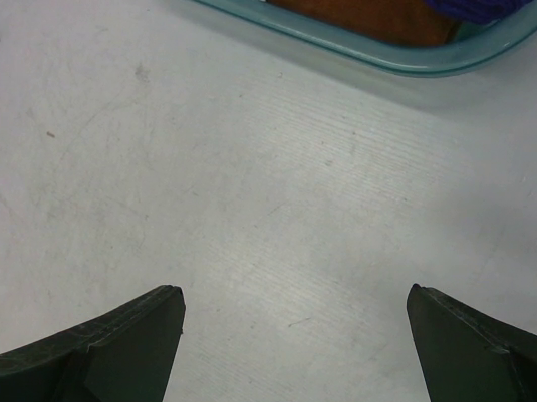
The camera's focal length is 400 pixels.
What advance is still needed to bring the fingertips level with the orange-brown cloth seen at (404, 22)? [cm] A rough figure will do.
17 cm
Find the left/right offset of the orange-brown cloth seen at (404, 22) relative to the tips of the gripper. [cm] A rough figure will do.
Right 7 cm
